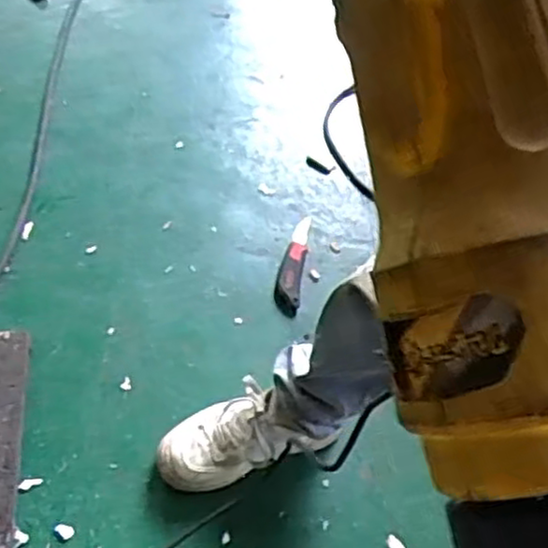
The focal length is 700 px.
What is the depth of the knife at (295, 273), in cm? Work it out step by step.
Edge pixels: (303, 218), (288, 317)
Physical span parallel to the image plane ≈ 17.0 cm
Span in the image = √((303 − 288)² + (317 − 218)²) = 100 px
Distance from the camera = focal length × physical span / span in the image = 700 × 17.0 / 100 = 119.0 cm
